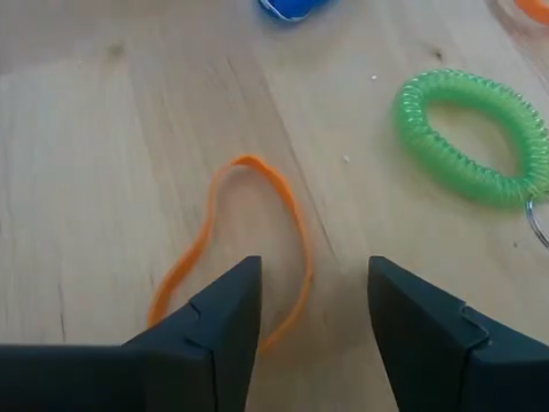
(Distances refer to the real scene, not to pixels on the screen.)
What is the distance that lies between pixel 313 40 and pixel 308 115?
1.19 inches

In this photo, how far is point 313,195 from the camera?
11.2 centimetres

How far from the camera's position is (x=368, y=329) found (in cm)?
9.9

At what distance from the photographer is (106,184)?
11.5 centimetres

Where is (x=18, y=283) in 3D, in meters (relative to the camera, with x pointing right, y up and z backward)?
(-0.073, -0.022, -0.106)

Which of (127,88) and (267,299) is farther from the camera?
(127,88)

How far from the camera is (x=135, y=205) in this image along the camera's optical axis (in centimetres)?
11.2

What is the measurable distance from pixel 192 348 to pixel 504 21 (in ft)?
0.493

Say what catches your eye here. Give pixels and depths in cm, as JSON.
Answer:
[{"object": "green coil", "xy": [472, 136], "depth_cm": 11.7}]

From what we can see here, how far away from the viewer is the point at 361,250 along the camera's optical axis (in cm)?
10.6

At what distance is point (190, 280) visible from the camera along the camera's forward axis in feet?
0.344

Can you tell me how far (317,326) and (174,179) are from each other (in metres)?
0.061

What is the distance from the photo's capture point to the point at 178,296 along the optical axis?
0.340 feet

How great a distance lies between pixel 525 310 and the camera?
0.100 meters

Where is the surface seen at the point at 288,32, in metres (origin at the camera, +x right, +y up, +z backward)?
(0.005, 0.062, -0.132)

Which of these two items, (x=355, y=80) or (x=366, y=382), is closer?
(x=366, y=382)

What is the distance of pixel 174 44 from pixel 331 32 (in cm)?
5.6

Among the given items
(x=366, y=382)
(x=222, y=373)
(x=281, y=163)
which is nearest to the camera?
(x=222, y=373)
